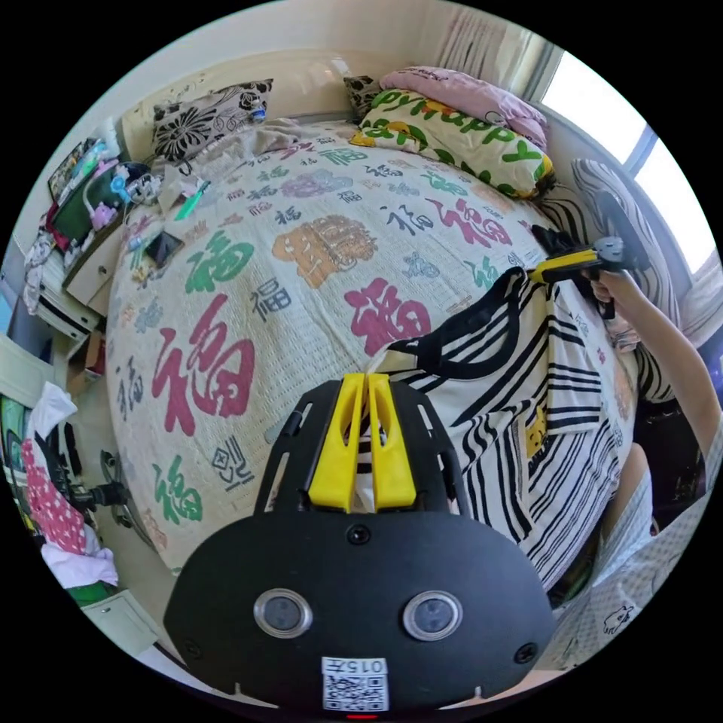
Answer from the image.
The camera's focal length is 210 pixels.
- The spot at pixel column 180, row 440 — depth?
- 258 millimeters
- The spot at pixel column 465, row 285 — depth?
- 383 millimeters
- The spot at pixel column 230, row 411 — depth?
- 279 millimeters
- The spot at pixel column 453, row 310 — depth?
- 363 millimeters
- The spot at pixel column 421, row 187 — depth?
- 502 millimeters
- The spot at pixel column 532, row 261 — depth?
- 452 millimeters
